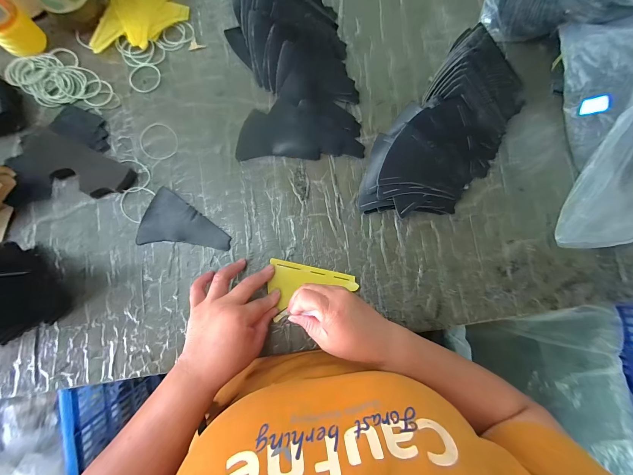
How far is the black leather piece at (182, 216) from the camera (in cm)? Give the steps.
Endpoints: (137, 231), (231, 238)
True size ≈ 13.4 cm
Size in pixels = √((231 − 137)² + (238 − 231)²) = 94 px
Focal length ≈ 270 px
Depth = focal length × true size / size in pixels = 270 × 13.4 / 94 = 38.5 cm
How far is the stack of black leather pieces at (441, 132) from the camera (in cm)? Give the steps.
Endpoints: (497, 44), (361, 212)
True size ≈ 32.7 cm
Size in pixels = √((497 − 361)² + (212 − 44)²) = 216 px
Depth = focal length × true size / size in pixels = 270 × 32.7 / 216 = 40.9 cm
